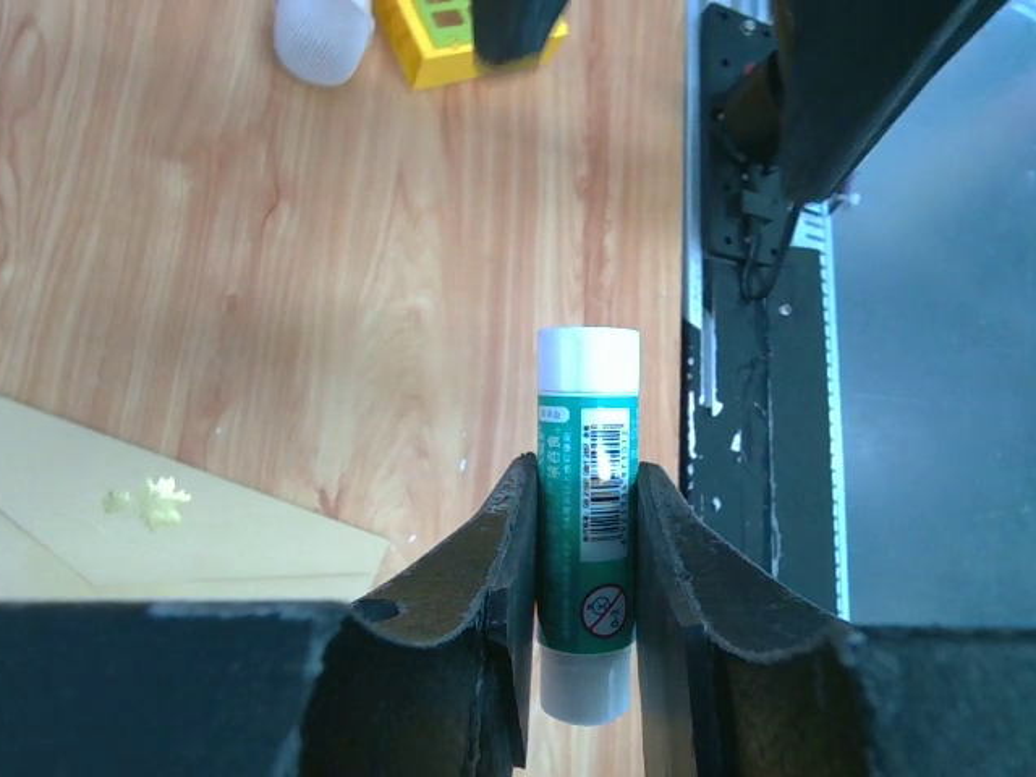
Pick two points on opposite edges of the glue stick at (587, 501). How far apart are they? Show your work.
Actual span ≈ 7.3 cm
Endpoints: (586, 724), (588, 327)
Span in pixels = sqrt((588 - 586)^2 + (724 - 327)^2) = 397 px
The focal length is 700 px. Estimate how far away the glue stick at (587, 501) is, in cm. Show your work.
Depth = focal length * actual span / span in pixels = 700 * 7.3 / 397 = 12.9 cm
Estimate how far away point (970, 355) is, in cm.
58.4
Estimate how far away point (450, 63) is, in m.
0.394
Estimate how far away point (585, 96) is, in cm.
46.0
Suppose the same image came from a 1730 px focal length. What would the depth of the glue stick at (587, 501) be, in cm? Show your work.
Depth = focal length * actual span / span in pixels = 1730 * 7.3 / 397 = 31.8 cm
